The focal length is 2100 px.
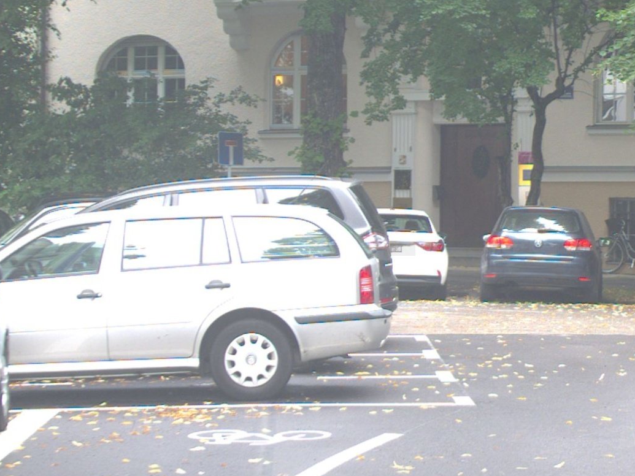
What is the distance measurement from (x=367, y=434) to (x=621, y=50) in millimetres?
21916

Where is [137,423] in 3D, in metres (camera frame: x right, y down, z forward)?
(-1.22, 1.25, 14.29)

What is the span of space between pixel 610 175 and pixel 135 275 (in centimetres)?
2666

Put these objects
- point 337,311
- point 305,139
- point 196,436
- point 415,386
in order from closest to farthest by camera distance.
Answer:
1. point 196,436
2. point 337,311
3. point 415,386
4. point 305,139

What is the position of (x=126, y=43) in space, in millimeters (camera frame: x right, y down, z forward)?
(-4276, -4326, 47032)

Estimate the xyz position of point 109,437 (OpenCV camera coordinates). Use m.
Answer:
(-1.31, 1.24, 13.23)

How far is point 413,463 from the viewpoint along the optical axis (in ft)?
39.3

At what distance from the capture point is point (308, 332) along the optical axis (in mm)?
15494

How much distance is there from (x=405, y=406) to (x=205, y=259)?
5.98 ft

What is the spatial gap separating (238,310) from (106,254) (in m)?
1.13

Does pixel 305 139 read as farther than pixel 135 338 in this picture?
Yes

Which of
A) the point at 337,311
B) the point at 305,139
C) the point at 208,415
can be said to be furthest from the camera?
the point at 305,139

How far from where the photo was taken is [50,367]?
1555 cm

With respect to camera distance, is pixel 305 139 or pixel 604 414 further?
pixel 305 139

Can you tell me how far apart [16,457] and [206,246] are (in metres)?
3.55

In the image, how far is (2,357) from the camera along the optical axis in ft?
41.4

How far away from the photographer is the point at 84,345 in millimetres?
15537

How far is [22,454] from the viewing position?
1251 cm

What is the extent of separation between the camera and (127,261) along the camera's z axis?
15.6 m

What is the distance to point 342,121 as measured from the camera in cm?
3726

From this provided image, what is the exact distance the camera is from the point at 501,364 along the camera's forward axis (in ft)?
61.6

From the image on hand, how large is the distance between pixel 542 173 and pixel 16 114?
1050cm

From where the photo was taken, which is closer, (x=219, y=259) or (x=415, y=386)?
(x=219, y=259)
